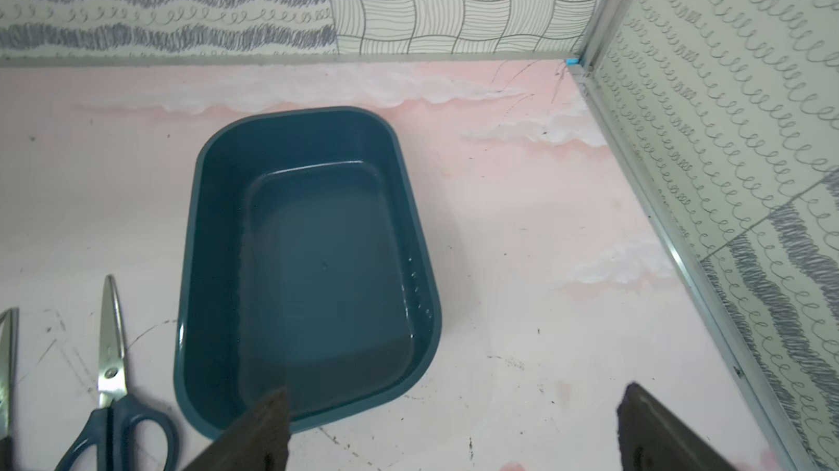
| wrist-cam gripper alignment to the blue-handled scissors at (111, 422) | 0.233 meters left / 0.143 meters down |
